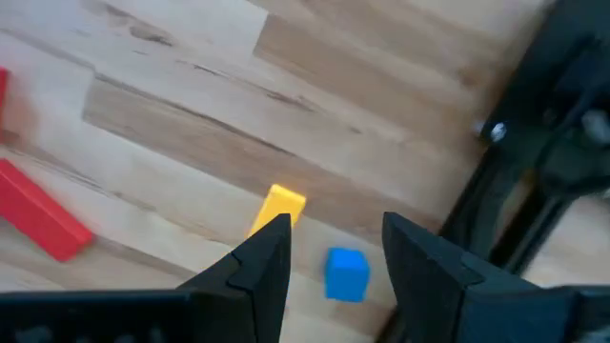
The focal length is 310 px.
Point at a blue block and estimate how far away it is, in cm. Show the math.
Location: (348, 270)
Edge pixels: (342, 300), (351, 250)
Size in the image = sqrt((351 - 342)^2 + (300 - 250)^2) = 51 px
Actual size ≈ 4.1 cm
Depth = focal length * actual size / size in the image = 310 * 4.1 / 51 = 24.9 cm
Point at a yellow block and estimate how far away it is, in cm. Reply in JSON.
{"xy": [284, 201], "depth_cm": 24.9}
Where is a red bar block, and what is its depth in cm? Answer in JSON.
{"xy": [30, 210], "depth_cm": 23.9}
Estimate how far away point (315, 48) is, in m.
0.231
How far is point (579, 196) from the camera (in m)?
0.231
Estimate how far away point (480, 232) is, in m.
0.255
